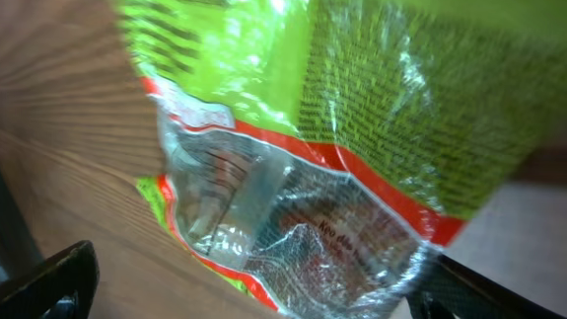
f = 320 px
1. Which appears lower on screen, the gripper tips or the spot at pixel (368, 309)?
The spot at pixel (368, 309).
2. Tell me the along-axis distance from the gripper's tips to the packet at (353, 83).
3.3 centimetres.
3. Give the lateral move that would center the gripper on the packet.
Right by 3.5 centimetres.
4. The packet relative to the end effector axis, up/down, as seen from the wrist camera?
Up by 4.4 centimetres.
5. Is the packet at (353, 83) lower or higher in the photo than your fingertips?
Higher.
